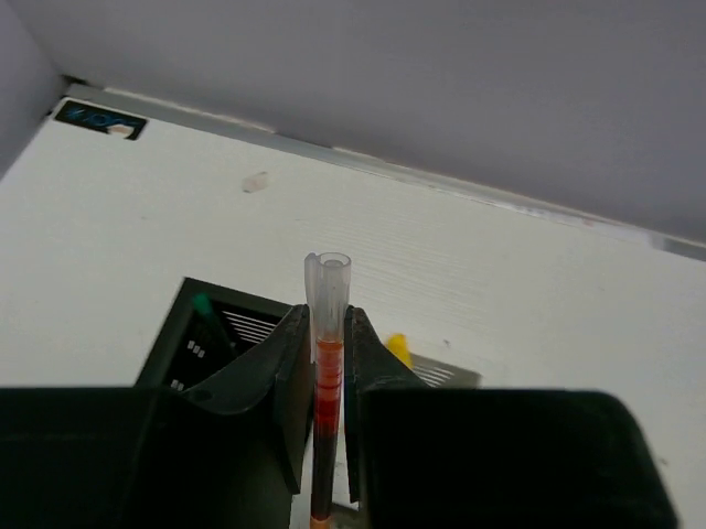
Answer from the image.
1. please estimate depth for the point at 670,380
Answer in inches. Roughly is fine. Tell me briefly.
The depth is 16 in.
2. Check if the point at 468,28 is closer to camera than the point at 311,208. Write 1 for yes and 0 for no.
1
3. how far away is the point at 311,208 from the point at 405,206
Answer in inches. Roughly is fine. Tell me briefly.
Around 4 in, point to point.
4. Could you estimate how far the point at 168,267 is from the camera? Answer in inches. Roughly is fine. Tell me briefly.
Around 17 in.
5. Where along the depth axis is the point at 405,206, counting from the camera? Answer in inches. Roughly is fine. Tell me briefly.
I'd estimate 19 in.
